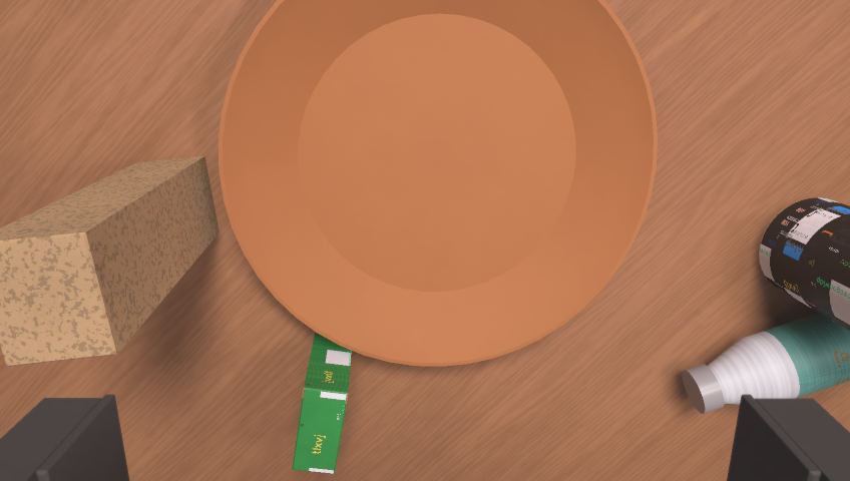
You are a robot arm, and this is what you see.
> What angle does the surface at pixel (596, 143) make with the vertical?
59 deg
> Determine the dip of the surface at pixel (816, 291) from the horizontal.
90 deg
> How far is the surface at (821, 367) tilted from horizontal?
13 deg
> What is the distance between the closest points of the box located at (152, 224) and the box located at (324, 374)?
9 cm
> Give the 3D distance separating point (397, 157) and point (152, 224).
15 cm
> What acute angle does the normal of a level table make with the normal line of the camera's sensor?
18 deg
